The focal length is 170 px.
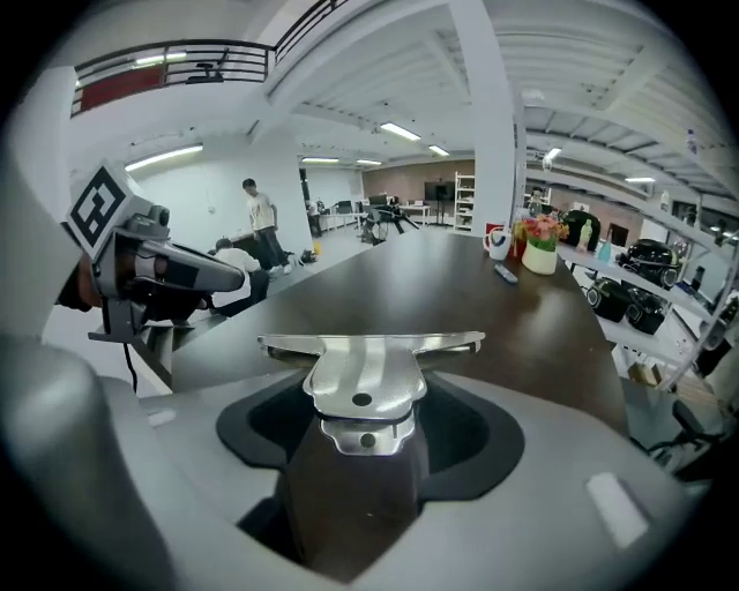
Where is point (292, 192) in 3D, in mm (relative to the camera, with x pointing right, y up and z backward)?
(-1577, 2089, -3170)

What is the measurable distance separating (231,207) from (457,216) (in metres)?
5.592

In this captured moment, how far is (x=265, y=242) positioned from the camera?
242.1 cm

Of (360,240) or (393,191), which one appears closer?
(360,240)

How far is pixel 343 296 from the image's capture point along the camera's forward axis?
1.374 ft

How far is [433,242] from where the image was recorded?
0.724m

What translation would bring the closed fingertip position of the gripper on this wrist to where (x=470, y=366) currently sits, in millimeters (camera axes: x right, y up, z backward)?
(154, -54, -113)

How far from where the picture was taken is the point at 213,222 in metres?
2.235

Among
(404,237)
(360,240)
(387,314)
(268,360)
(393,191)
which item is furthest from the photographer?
(393,191)

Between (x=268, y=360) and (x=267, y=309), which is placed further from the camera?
(x=267, y=309)

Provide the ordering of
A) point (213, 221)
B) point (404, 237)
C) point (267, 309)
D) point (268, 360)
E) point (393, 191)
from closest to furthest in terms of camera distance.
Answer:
point (268, 360), point (267, 309), point (404, 237), point (213, 221), point (393, 191)

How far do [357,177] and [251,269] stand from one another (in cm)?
547.0

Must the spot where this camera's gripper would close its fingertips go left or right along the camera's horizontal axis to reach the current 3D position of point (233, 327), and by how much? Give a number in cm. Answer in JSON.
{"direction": "left", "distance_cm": 31.1}

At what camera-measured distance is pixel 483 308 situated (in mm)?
322

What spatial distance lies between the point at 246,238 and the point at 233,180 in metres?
1.106

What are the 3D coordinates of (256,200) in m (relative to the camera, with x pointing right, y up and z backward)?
(-1.584, 1.310, -2.058)

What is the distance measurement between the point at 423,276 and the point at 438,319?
18.2cm

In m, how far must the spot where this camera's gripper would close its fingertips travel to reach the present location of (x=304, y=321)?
0.273

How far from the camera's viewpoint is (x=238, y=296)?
1.354 metres

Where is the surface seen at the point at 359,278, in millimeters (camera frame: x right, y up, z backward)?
(-25, 39, -491)

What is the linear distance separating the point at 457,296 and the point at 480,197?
0.776 meters

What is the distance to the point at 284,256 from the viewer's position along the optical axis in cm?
268.5

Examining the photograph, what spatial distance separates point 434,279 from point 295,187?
12.732 feet

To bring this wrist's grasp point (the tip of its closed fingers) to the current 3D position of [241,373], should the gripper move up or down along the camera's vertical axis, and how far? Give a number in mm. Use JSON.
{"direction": "down", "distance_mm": 84}

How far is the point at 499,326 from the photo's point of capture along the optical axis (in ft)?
0.898

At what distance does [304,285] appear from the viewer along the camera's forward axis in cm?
48.8

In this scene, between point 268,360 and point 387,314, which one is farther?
point 387,314
